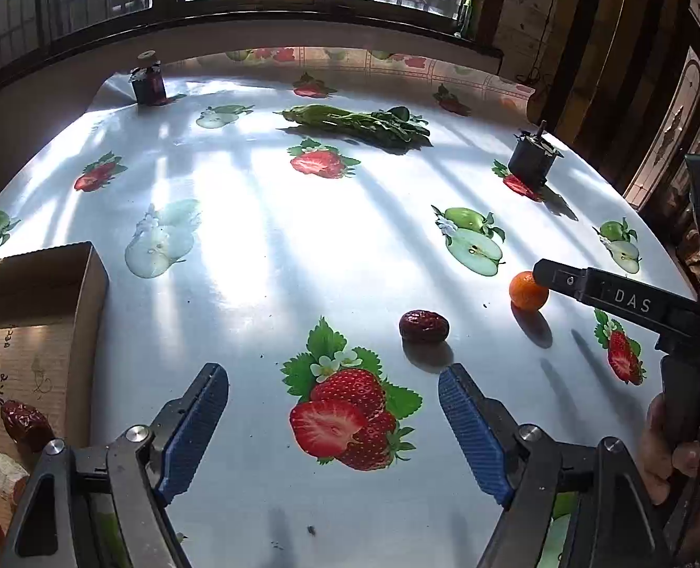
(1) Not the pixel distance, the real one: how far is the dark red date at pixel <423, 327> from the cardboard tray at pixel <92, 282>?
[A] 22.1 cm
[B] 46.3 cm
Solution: [A] 22.1 cm
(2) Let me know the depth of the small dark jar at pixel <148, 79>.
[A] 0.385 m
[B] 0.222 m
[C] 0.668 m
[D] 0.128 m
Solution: [A] 0.385 m
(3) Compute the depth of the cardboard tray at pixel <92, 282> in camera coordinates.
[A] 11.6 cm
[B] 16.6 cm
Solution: [B] 16.6 cm
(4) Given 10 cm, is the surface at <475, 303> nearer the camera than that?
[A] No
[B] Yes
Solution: [A] No
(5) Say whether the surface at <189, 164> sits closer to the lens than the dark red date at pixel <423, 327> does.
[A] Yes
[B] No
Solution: [B] No
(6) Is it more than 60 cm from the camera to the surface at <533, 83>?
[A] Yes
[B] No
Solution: [A] Yes
